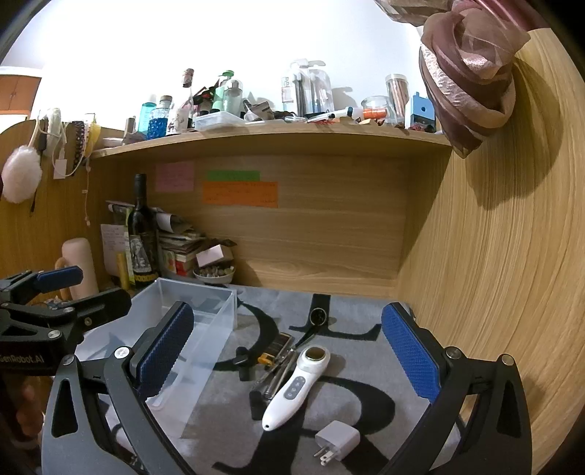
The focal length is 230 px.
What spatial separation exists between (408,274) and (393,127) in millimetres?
322

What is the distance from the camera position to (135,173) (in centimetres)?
57.2

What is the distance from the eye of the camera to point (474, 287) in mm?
203

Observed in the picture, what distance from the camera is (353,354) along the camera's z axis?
12.71 inches

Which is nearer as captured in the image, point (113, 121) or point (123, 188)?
point (123, 188)

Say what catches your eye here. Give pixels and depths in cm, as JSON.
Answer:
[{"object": "grey mat", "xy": [365, 350], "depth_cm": 33.0}]

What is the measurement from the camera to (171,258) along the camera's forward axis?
19.90 inches

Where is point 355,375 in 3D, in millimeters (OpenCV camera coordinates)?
(102, 194, 275)

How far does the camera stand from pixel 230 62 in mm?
493

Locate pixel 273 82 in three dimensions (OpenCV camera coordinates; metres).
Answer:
(-0.032, -0.427, 0.490)

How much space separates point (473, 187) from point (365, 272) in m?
0.36

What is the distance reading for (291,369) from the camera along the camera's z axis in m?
0.28

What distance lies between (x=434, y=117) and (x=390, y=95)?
144mm

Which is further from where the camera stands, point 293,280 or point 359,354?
point 293,280

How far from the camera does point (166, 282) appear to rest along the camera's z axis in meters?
0.38

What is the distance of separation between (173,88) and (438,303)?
34.77 inches

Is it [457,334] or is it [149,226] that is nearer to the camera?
[457,334]

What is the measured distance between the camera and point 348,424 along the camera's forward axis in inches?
7.53
